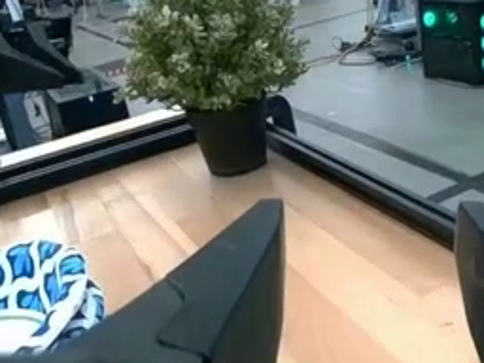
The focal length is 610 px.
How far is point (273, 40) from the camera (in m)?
0.591
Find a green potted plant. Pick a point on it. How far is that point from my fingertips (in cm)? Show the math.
Where the fingertips would meet: pixel (371, 238), depth ~ 10.9 cm
Green potted plant: pixel (218, 50), depth ~ 57.3 cm
Forward = object depth - fingertip depth = 57.3 - 10.9 = 46.4 cm
Right of the fingertips ~ -9.9 cm
Down from the fingertips ~ -9.8 cm
Distance = sqrt(forward**2 + right**2 + down**2) = sqrt(46.4**2 + (-9.9)**2 + (-9.8)**2) = 48.4 cm
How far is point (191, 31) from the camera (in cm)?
57.1
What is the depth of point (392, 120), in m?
3.361
